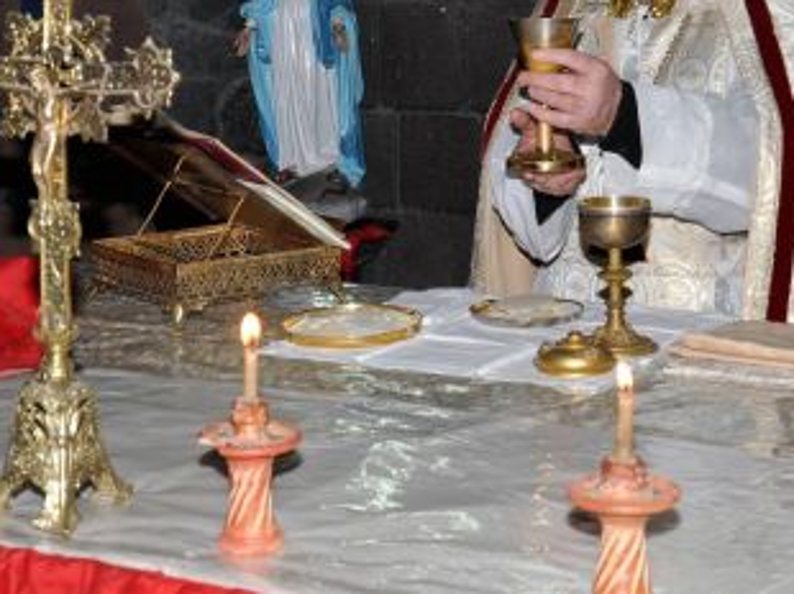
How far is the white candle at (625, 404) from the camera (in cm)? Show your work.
Opposite edges: (624, 360), (624, 460)
Actual size ≈ 9.6 cm
Apparent size = 460 − 360 = 100 px
Focal length ≈ 2060 px
Distance = focal length × actual size / apparent size = 2060 × 9.6 / 100 = 197.8 cm
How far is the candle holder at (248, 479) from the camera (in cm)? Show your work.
Opposite edges: (249, 399), (249, 560)
Actual size ≈ 17.2 cm
Apparent size = 560 − 399 = 161 px
Distance = focal length × actual size / apparent size = 2060 × 17.2 / 161 = 220.1 cm
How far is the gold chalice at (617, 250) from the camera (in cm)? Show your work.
Opposite edges: (613, 195), (620, 357)
Actual size ≈ 23.2 cm
Apparent size = √((620 − 613)² + (357 − 195)²) = 162 px
Distance = focal length × actual size / apparent size = 2060 × 23.2 / 162 = 295.0 cm
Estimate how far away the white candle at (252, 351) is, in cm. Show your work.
Opposite edges: (251, 311), (251, 401)
Actual size ≈ 9.8 cm
Apparent size = 401 − 311 = 90 px
Distance = focal length × actual size / apparent size = 2060 × 9.8 / 90 = 224.3 cm
